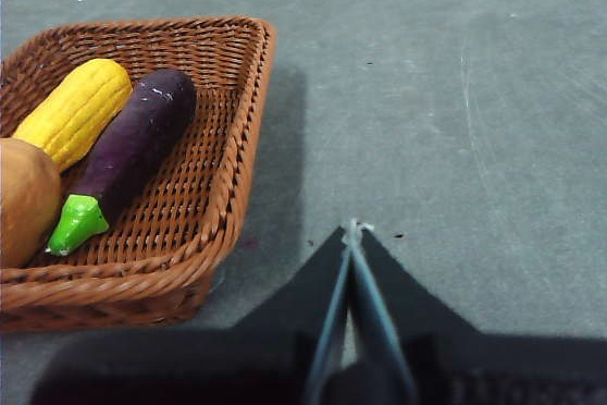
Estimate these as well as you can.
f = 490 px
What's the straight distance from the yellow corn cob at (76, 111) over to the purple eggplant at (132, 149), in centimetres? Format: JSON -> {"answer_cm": 6.0}
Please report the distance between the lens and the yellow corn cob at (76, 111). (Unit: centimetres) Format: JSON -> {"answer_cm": 32.3}
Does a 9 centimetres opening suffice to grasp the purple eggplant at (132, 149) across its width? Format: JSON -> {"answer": true}
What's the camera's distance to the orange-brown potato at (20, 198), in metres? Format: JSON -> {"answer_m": 0.236}
